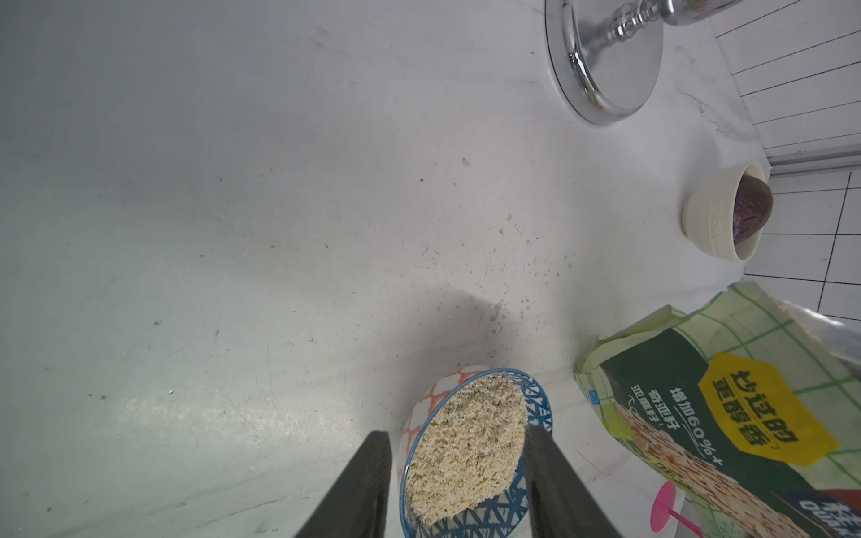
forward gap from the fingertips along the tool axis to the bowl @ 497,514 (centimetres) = 5.5
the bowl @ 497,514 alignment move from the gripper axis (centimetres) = right: 3.7; down: 15.2
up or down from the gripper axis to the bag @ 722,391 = down
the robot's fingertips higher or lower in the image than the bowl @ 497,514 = higher
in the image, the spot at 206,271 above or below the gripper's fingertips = above
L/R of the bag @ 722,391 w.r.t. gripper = right
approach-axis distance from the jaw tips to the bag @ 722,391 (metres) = 0.067
